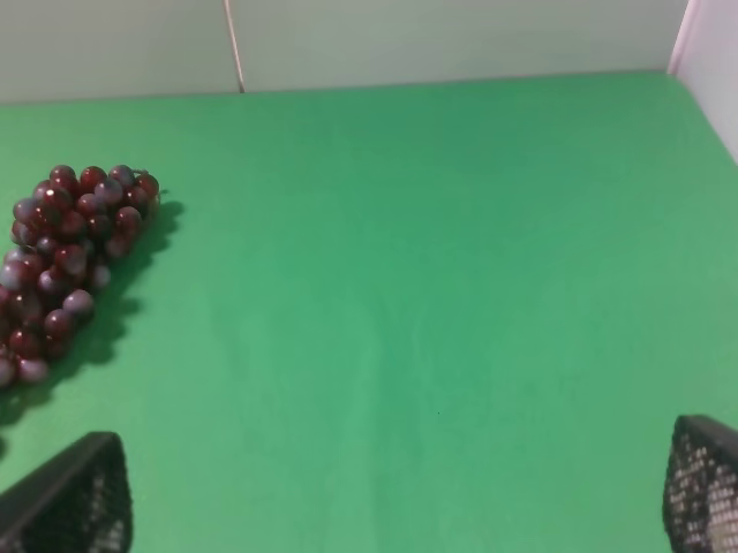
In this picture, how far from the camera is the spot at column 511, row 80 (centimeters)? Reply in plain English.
67.8 cm, roughly.
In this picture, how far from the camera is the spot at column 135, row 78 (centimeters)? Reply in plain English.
64.7 cm, roughly.
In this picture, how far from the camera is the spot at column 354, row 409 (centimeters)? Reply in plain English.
41.9 cm, roughly.
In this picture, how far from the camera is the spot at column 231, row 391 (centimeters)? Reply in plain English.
43.0 cm, roughly.
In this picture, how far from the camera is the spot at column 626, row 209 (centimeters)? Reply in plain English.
54.2 cm, roughly.
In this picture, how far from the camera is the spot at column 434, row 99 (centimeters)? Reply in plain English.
65.7 cm, roughly.
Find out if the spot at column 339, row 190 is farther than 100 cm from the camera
no
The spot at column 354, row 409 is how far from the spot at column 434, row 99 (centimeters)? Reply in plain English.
Best guess: 35.2 cm.
